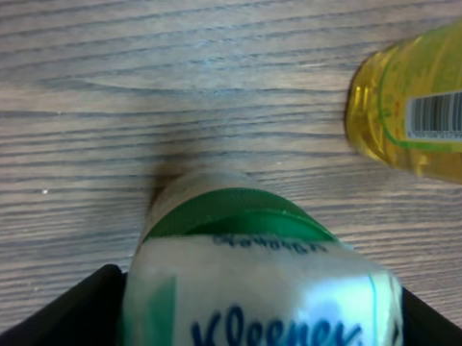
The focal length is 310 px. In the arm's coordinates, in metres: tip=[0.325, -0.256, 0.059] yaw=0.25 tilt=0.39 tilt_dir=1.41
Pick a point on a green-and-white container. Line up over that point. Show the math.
Green-and-white container: pixel (246, 278)
Going straight down, the gripper lands at: (207, 226)
Offset right in the picture ≈ -0.003 m
Offset up in the picture ≈ 0.018 m (measured in the arm's xy plane; from this camera angle, the point appears below the landing spot)
Picture right, in the arm's axes = (cos(yaw), sin(yaw)) = (cos(0.25), sin(0.25)) = (0.969, 0.247)
Picture up, in the arm's axes = (-sin(yaw), cos(yaw)) = (-0.247, 0.969)
Move = offset right × picture right + offset up × picture up = -0.003 × (0.969, 0.247) + 0.018 × (-0.247, 0.969) = (-0.007, 0.017) m
Goal = tip + move = (0.325, -0.256) + (-0.007, 0.017) = (0.318, -0.239) m
Distance to move = √((-0.007)² + 0.017²) = 0.018 m
Lined up to begin with (within 0.02 m)? 0.018 < 0.02, so yes
